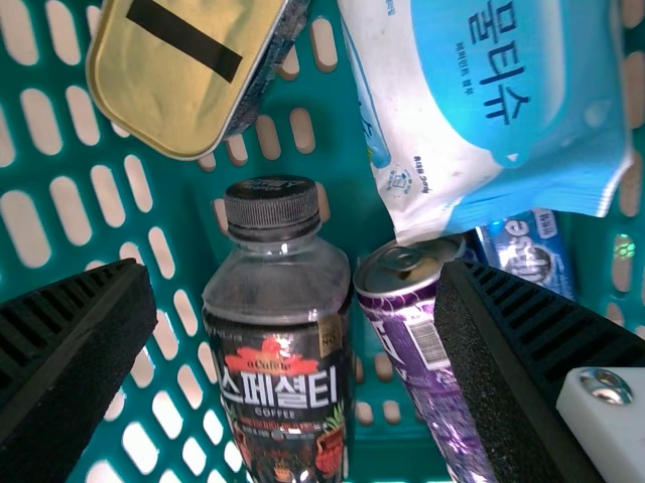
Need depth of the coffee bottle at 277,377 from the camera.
6 in

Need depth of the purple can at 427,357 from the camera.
7 in

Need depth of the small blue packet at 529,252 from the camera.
7 in

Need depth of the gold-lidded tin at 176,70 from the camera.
6 in

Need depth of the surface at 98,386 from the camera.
3 in

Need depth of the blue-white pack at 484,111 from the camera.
5 in

